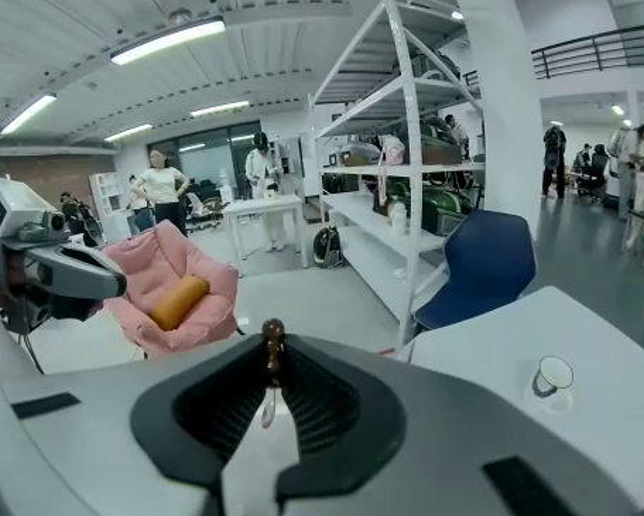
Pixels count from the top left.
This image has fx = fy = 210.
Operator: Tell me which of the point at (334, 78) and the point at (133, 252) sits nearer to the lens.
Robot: point at (133, 252)
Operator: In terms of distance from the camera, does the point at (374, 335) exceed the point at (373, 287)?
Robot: no
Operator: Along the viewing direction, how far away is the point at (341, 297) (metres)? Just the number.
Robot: 1.91
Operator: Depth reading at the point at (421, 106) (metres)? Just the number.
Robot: 1.29
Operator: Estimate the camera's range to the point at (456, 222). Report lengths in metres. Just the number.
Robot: 1.20
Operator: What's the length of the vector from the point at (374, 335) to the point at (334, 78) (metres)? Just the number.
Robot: 2.15
